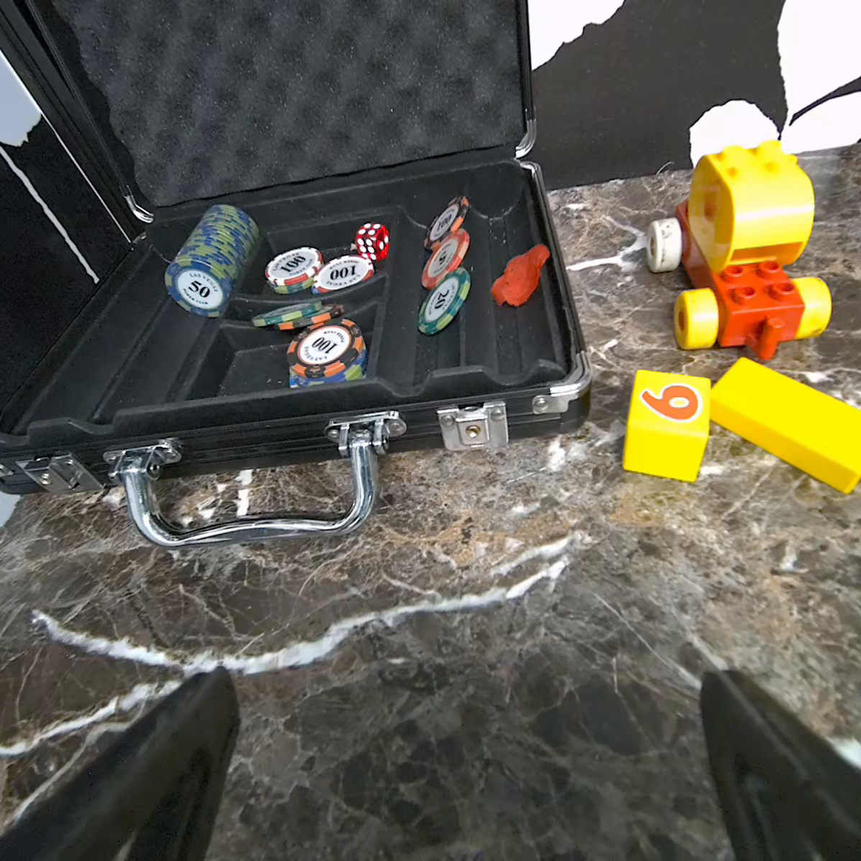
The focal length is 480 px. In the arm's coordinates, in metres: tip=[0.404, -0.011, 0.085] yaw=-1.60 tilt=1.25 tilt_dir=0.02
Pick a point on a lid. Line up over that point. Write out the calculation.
Lid: at (235, 97)
Going straight down, the gripper lands at: (501, 767)
Offset right in the image ~ -0.143 m
Offset up in the image ~ 0.329 m
Image right, in the arm's axes = (cos(yaw), sin(yaw)) = (cos(-1.60), sin(-1.60)) = (-0.029, -1.000)
Image up, in the arm's axes = (-sin(yaw), cos(yaw)) = (1.000, -0.029)
Move = offset right * image right + offset up * image up = -0.143 * (-0.029, -1.000) + 0.329 * (1.000, -0.029) = (0.333, 0.133) m
New position = tip + move = (0.404, -0.011) + (0.333, 0.133) = (0.737, 0.122) m
Length of the move = sqrt(0.333**2 + 0.133**2) = 0.359 m
Lined up to begin with (within 0.02 m)? 0.359 >= 0.02, so no
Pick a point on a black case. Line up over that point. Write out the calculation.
Black case: at (331, 115)
Going straight down, the gripper lands at: (501, 767)
Offset right in the image ~ -0.084 m
Offset up in the image ~ 0.325 m
Image right, in the arm's axes = (cos(yaw), sin(yaw)) = (cos(-1.60), sin(-1.60)) = (-0.029, -1.000)
Image up, in the arm's axes = (-sin(yaw), cos(yaw)) = (1.000, -0.029)
Move = offset right * image right + offset up * image up = -0.084 * (-0.029, -1.000) + 0.325 * (1.000, -0.029) = (0.327, 0.075) m
New position = tip + move = (0.404, -0.011) + (0.327, 0.075) = (0.731, 0.064) m
Length of the move = sqrt(0.327**2 + 0.075**2) = 0.335 m
Lined up to begin with (within 0.02 m)? 0.335 >= 0.02, so no
